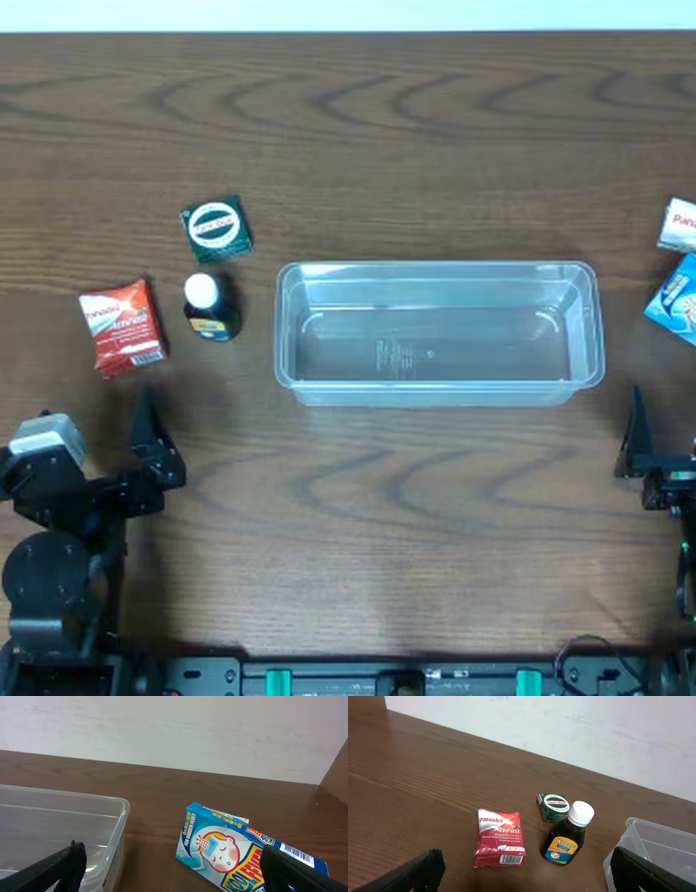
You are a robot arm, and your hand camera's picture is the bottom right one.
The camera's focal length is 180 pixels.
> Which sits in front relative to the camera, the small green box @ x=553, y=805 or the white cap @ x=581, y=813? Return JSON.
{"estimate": "white cap"}
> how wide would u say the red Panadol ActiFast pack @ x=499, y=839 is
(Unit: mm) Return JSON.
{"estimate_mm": 65}
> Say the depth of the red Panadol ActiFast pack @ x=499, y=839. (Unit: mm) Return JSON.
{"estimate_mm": 250}
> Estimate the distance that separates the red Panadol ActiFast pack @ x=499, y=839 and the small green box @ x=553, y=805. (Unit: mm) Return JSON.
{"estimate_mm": 150}
